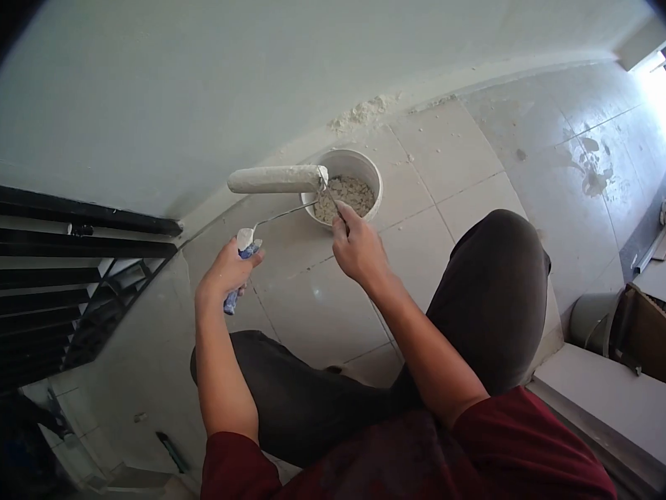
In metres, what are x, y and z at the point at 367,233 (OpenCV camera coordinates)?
(0.051, -0.024, 0.373)

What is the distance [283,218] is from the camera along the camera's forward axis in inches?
28.59

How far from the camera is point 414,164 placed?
715 mm

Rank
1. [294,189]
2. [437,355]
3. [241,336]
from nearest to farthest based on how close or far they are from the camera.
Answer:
[437,355]
[241,336]
[294,189]

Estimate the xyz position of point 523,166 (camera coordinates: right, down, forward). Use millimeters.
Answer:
(691, -313, 707)

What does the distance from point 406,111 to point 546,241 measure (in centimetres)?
66.6

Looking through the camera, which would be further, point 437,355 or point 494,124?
point 494,124

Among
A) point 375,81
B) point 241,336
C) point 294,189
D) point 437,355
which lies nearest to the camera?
point 437,355

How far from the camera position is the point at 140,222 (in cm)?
57.2

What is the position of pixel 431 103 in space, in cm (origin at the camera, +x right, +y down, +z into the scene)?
(32.6, -49.7, 71.9)

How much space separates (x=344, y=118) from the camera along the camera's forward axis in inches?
27.55

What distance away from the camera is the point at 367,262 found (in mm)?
357

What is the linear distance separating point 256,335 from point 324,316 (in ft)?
1.06

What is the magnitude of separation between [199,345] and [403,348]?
0.30 metres

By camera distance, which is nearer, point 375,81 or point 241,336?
point 241,336

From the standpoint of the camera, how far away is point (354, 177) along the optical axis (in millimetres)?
721

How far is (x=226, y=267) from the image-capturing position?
382 mm

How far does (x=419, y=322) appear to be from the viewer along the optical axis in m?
0.32

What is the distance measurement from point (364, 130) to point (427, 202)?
0.962ft

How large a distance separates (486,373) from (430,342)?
0.11 meters

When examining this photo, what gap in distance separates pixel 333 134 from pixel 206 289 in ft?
1.89

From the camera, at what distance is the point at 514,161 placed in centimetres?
71.4
